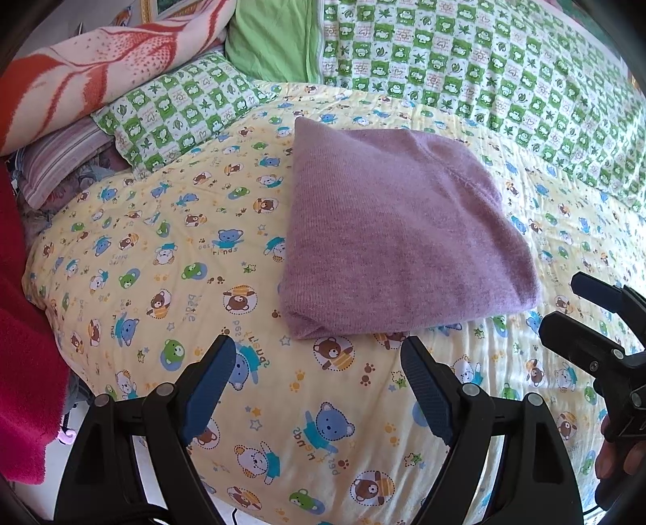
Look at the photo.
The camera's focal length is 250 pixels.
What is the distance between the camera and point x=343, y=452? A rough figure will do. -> 143 millimeters
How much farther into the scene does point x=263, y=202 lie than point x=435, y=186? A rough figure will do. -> 76 millimeters
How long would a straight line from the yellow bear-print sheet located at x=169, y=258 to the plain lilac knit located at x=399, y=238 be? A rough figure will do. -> 239 millimeters
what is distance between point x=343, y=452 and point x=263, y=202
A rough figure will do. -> 283 millimeters
